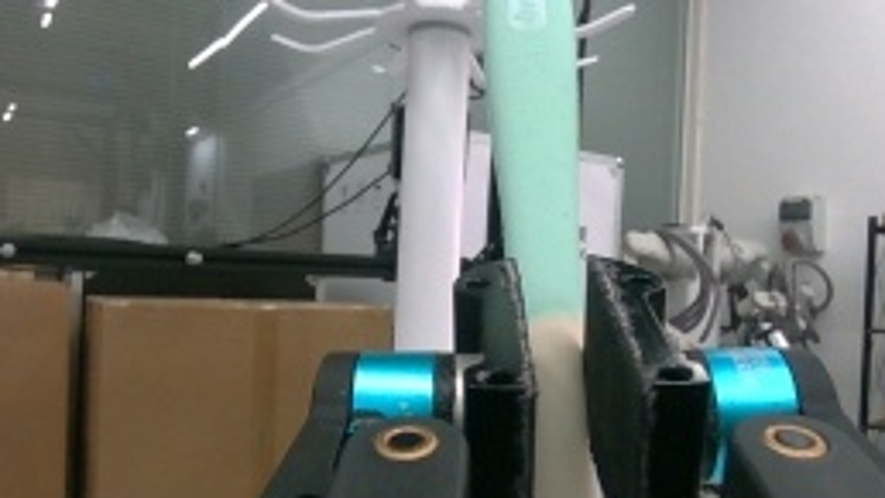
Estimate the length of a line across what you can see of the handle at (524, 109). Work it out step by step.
Real size ≈ 1.6 cm
Edge pixels: (489, 110), (578, 109)
Size in pixels = √((578 - 489)² + (110 - 109)²) = 89 px
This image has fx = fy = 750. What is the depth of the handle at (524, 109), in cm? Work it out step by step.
Depth = focal length × real size / size in pixels = 750 × 1.6 / 89 = 13.5 cm
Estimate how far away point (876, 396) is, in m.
3.22
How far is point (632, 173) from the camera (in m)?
3.63
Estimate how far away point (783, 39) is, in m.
3.57
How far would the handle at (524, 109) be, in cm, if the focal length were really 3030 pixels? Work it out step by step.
Depth = focal length × real size / size in pixels = 3030 × 1.6 / 89 = 54.5 cm
